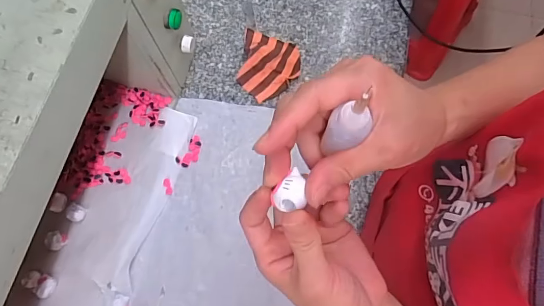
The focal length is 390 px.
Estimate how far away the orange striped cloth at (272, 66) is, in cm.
64.5
